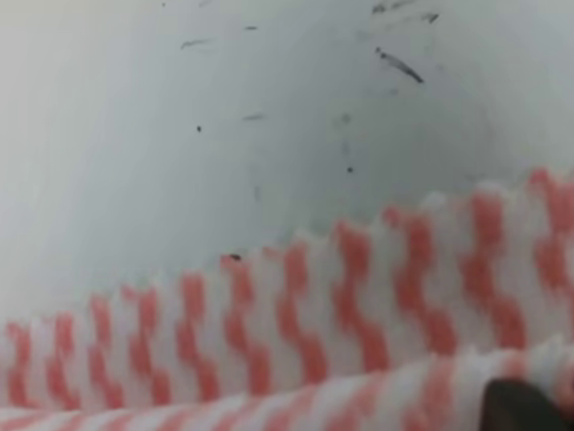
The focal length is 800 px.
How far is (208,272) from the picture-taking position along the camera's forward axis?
0.618ft

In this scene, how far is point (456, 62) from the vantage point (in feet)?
0.564

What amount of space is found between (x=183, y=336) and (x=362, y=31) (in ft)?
0.261

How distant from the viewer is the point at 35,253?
0.699 ft

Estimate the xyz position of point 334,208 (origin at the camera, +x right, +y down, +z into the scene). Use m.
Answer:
(0.010, -0.001, 0.179)

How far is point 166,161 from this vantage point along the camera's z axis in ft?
0.651

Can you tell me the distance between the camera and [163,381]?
187 millimetres

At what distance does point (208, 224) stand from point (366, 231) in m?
0.040

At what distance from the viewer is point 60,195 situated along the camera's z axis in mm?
211

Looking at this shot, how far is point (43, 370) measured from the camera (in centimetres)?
20.4

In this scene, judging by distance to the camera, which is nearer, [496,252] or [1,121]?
[496,252]

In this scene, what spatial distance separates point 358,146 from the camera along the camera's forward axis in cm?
17.8

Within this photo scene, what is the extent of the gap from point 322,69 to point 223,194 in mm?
36

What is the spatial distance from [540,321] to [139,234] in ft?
0.326

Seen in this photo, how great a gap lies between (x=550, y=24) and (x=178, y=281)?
9.7cm

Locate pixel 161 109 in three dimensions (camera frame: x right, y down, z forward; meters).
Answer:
(-0.031, -0.026, 0.201)

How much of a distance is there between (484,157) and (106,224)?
0.094 meters

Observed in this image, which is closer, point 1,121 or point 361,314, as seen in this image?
point 361,314

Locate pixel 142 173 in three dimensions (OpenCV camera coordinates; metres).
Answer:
(-0.036, -0.011, 0.201)

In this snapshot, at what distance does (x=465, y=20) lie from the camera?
0.565ft
